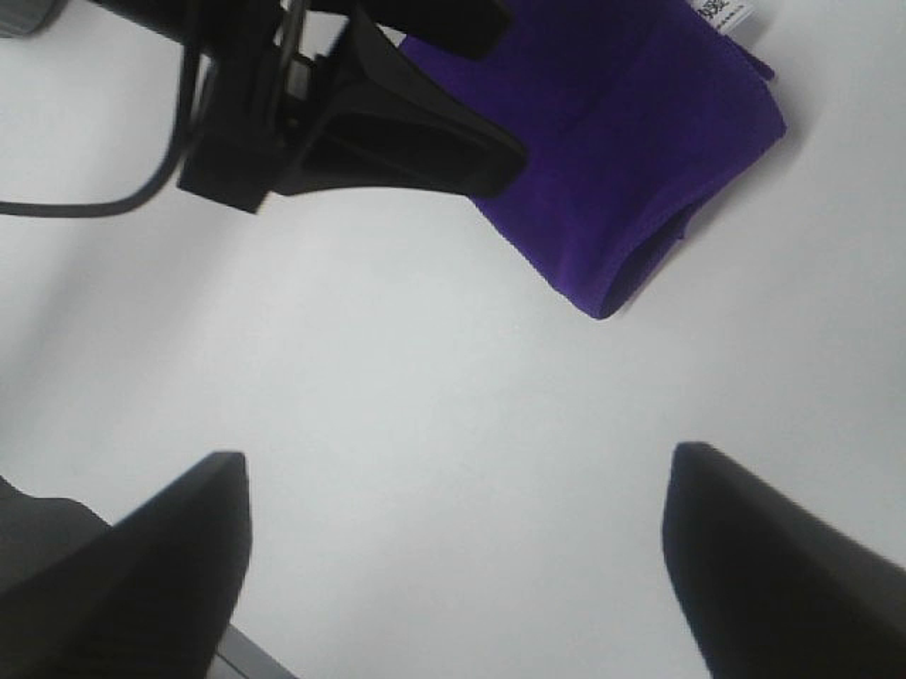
To center on the tag, the arm must translate right.
Per the wrist feed, pointing the jaws at the tag needs a move up.
Along the gripper's pointing direction, the tag lies ahead of the fingertips by 259mm.
